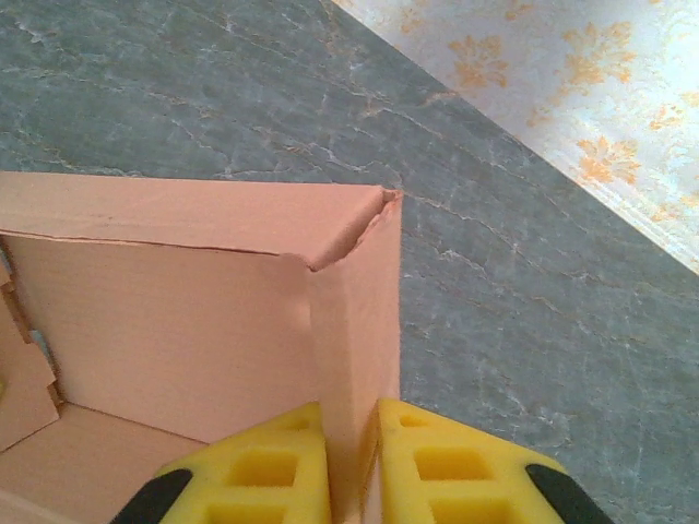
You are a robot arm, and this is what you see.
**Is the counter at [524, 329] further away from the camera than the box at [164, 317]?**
yes

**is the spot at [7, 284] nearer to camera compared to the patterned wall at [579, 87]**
yes

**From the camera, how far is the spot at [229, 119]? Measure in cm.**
about 32.2 centimetres

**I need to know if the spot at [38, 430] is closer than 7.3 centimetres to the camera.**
no

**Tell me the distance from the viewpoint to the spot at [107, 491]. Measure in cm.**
about 14.1 centimetres

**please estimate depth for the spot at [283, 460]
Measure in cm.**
about 7.0 centimetres

